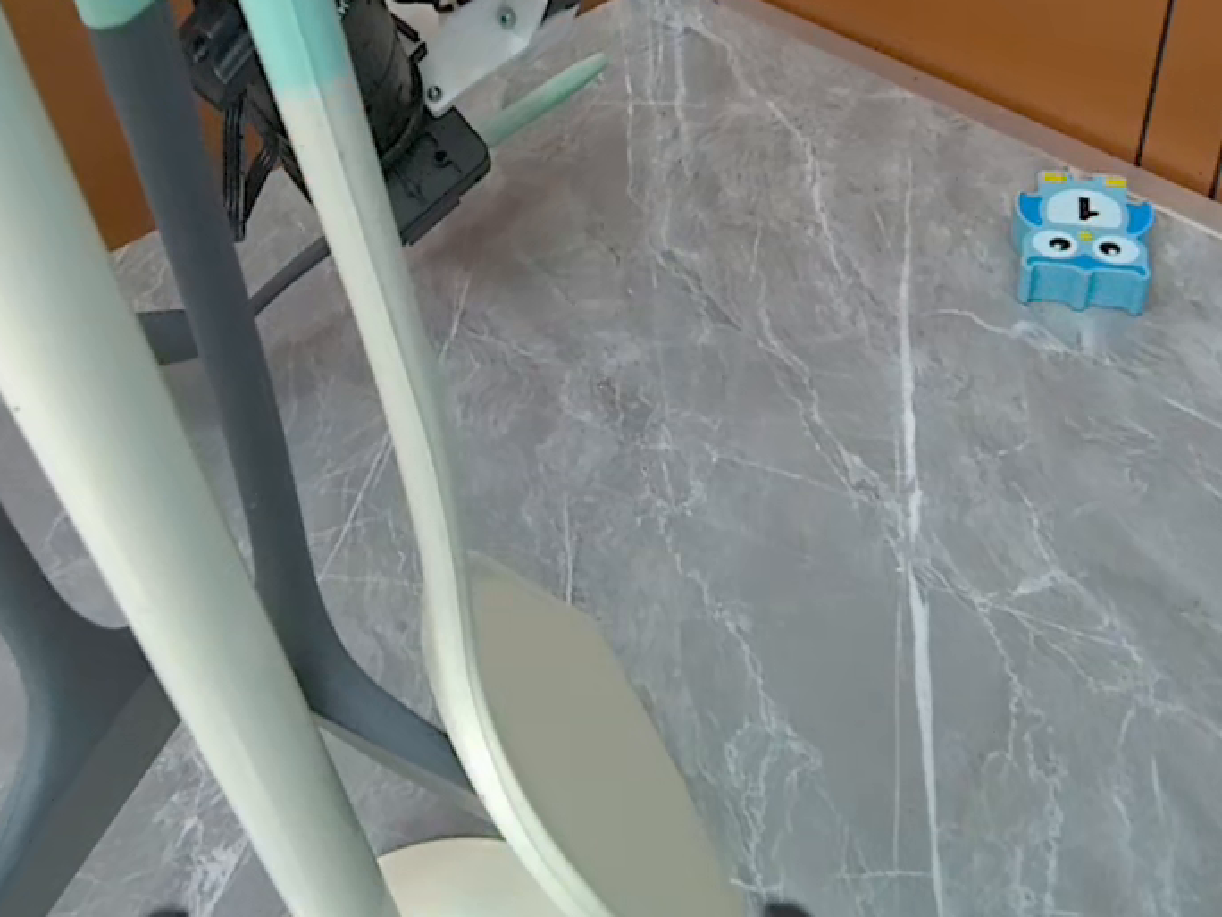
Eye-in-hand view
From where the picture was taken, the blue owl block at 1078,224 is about 51.6 cm away.
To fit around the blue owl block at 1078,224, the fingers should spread 5.1 cm.
